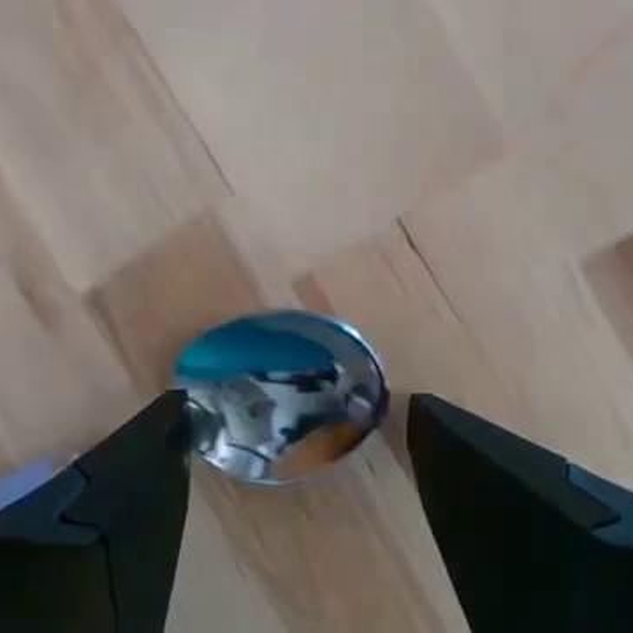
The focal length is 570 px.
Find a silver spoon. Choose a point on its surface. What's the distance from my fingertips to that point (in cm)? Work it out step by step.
Where the fingertips would meet: pixel (315, 412), depth ≈ 10.9 cm
Silver spoon: pixel (283, 396), depth ≈ 11.0 cm
Ahead = object depth − fingertip depth = 11.0 − 10.9 = 0.1 cm
Right of the fingertips ≈ -0.6 cm
Down from the fingertips ≈ -0.3 cm
Total distance = √(ahead² + right² + down²) = √(0.1² + (-0.6)² + (-0.3)²) = 0.7 cm
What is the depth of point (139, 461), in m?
0.073
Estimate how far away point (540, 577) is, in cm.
6.6
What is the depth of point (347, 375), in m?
0.109
